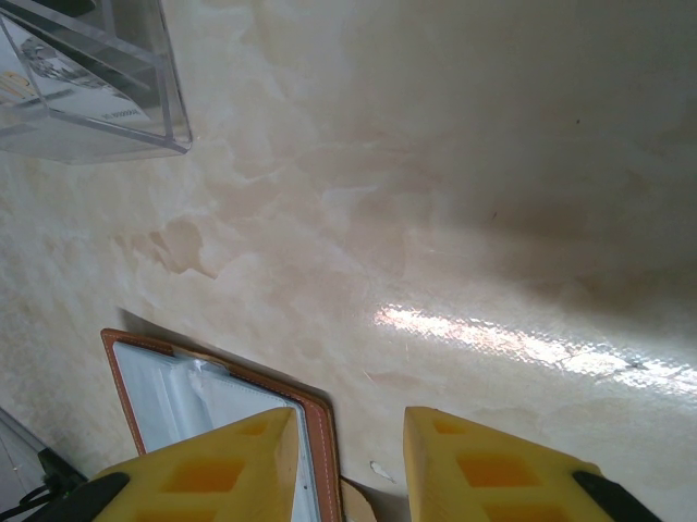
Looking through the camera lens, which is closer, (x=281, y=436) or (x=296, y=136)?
(x=281, y=436)

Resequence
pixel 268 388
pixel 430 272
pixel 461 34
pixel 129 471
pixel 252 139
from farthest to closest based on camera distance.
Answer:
pixel 268 388 > pixel 252 139 > pixel 430 272 > pixel 461 34 > pixel 129 471

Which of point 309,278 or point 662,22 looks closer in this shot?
point 662,22

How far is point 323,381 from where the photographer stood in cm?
16.9

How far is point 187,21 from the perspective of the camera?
0.477 ft

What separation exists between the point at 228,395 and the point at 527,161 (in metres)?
0.158

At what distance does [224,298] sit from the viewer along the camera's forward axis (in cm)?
18.8

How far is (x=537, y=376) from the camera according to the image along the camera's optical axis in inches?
4.63

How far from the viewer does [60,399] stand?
15.46 inches

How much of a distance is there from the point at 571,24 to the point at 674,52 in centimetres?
2.0

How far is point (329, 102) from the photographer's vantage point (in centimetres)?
12.5

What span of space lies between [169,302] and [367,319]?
0.121 m

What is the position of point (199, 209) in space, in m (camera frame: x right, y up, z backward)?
(-0.062, 0.023, -0.177)

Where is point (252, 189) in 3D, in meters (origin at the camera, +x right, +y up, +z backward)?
(-0.035, 0.028, -0.155)

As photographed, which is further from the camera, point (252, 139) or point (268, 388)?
point (268, 388)

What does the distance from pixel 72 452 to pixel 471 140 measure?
511mm

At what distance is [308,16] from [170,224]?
11.4 centimetres

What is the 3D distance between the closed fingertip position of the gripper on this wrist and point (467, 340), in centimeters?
4.9

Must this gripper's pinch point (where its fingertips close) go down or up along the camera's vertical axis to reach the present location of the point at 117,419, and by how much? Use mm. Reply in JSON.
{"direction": "down", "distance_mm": 82}

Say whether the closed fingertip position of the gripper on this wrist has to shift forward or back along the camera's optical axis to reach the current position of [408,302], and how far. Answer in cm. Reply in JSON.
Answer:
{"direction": "forward", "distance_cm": 4.0}

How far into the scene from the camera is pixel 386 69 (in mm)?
112

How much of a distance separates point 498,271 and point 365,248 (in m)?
0.042

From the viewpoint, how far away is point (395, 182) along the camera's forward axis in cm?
12.2

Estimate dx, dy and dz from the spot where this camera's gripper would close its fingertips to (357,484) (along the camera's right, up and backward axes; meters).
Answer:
(0.003, -0.057, -0.087)

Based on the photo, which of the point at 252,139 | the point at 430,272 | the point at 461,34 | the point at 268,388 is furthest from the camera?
the point at 268,388

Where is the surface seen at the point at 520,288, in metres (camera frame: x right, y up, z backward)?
(0.045, -0.006, -0.112)

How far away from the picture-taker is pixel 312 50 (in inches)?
4.81
